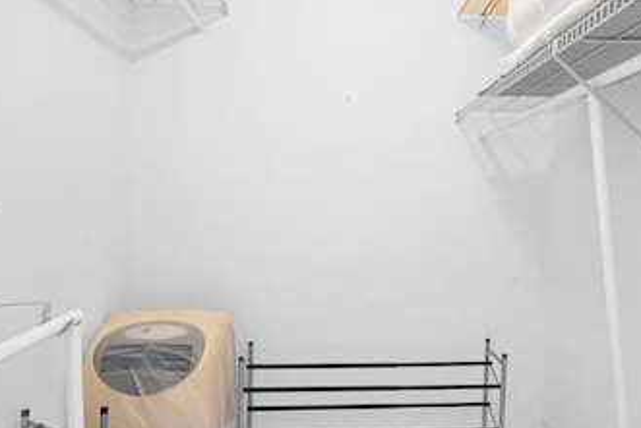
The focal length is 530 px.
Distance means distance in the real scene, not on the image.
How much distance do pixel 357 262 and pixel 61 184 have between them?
1.18m

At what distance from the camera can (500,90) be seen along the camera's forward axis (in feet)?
5.48

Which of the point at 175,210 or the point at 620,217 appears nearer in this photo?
the point at 620,217

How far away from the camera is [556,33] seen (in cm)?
127

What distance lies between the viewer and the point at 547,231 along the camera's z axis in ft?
7.47

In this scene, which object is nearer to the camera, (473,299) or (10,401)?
(10,401)

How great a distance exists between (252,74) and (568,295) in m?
1.61

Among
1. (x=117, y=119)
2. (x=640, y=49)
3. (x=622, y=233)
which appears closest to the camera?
(x=640, y=49)

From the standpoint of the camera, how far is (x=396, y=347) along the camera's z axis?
229cm

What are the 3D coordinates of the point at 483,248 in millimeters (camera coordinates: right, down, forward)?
(728, 155, 2283)

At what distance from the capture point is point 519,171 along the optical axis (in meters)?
2.28

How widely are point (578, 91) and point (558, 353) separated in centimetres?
121

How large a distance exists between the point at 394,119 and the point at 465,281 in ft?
2.56

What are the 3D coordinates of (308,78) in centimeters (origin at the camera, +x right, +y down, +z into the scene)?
(-4, -58, 226)

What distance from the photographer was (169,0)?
221cm

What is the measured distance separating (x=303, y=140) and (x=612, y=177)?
1213 mm

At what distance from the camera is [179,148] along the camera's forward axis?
2272 millimetres

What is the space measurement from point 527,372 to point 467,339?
0.32 meters

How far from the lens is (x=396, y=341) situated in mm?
2290

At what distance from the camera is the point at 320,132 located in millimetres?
2265

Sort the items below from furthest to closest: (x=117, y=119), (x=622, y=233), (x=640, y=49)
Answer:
(x=117, y=119) > (x=622, y=233) > (x=640, y=49)

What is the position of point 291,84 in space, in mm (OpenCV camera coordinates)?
(-115, -555, 2263)

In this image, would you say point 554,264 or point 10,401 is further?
point 554,264
